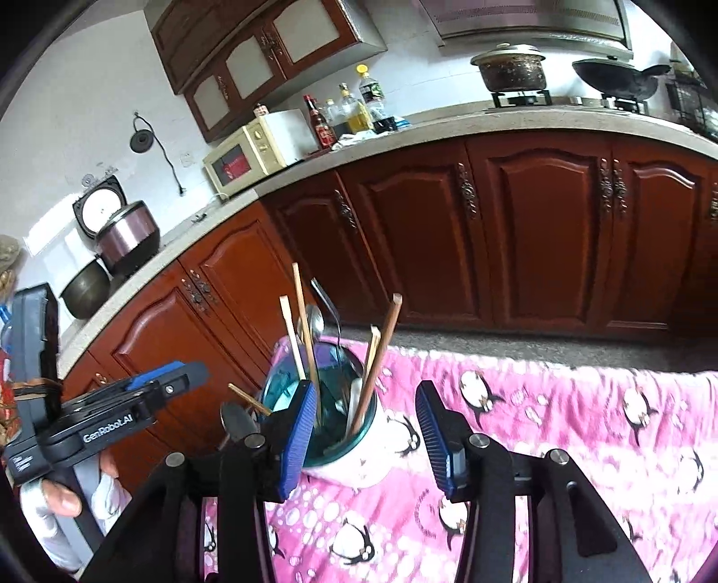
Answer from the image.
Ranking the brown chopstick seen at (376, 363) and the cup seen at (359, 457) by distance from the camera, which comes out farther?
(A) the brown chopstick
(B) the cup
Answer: B
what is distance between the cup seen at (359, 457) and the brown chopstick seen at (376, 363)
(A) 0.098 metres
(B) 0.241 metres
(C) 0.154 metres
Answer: A
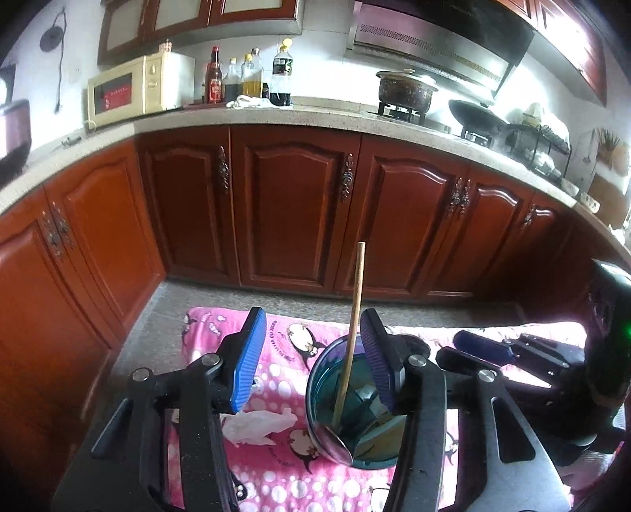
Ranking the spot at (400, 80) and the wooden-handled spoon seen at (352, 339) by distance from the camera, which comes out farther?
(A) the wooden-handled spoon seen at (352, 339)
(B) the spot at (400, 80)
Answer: B
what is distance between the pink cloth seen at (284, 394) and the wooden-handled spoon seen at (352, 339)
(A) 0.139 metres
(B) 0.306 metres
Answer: A
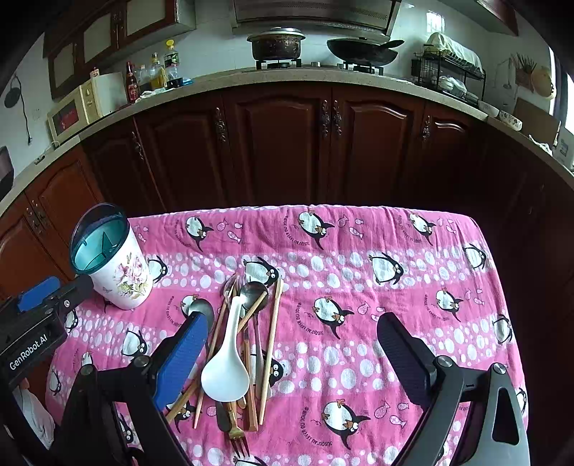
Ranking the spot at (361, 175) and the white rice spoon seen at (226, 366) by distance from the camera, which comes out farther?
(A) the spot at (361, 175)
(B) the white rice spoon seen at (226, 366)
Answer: A
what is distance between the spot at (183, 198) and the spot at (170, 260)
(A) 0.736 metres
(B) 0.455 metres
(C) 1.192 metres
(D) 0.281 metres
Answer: A
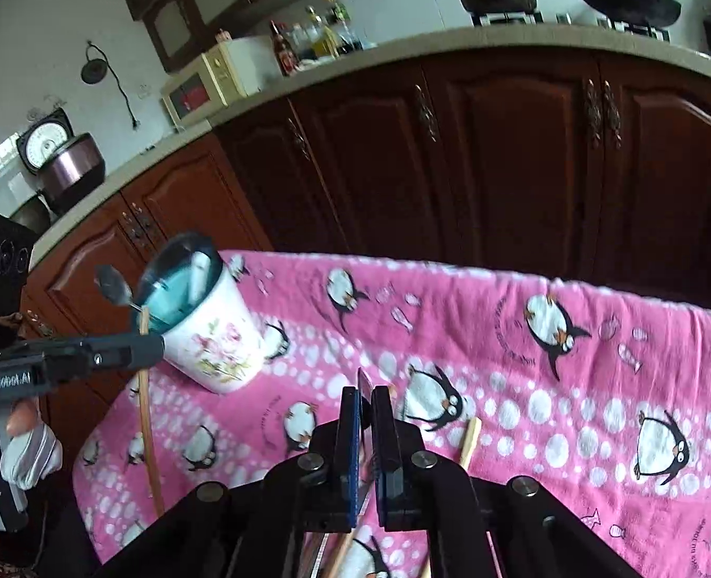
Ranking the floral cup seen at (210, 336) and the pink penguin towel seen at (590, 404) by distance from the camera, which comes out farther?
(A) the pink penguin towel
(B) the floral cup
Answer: B
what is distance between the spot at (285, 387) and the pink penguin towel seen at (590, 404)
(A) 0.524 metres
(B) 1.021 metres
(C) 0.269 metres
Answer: C
